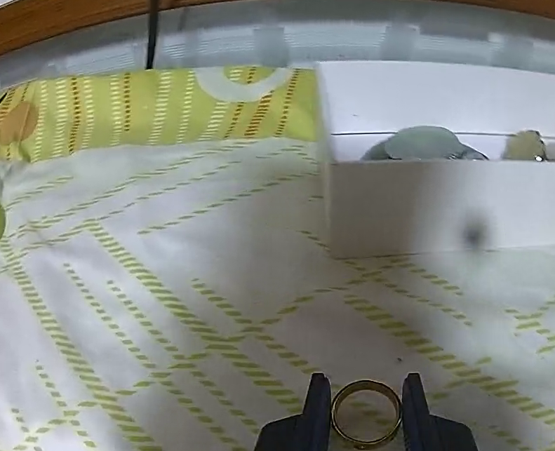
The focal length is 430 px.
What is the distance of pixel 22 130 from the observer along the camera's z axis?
252 millimetres

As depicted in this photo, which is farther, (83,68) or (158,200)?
(83,68)

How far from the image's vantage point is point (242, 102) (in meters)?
0.255

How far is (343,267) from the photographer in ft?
0.541

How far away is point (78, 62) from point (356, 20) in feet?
0.747

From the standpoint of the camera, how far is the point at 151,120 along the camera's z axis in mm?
256

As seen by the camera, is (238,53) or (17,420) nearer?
(17,420)

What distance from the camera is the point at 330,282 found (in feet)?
0.524

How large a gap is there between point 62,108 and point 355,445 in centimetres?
26.8

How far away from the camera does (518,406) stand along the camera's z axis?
4.53 inches

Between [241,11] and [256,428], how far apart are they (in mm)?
282

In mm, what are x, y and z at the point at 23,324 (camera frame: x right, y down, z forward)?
(-109, 36, 155)

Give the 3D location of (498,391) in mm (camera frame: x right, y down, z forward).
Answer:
(71, 54, 120)

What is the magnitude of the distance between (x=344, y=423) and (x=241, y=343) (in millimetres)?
45

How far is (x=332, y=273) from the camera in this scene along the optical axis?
0.163 m

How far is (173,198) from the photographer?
0.660 ft
